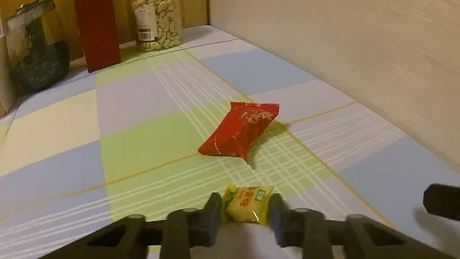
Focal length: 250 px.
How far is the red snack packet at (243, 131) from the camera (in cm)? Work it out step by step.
Physical size ≈ 3.2 cm
Edge pixels: (224, 118), (255, 139)
Apparent size = √((255 - 224)² + (139 - 118)²) = 37 px
Depth = focal length × physical size / apparent size = 250 × 3.2 / 37 = 21.6 cm
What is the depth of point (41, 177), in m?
0.18
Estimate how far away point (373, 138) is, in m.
0.23
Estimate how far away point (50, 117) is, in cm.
26.7
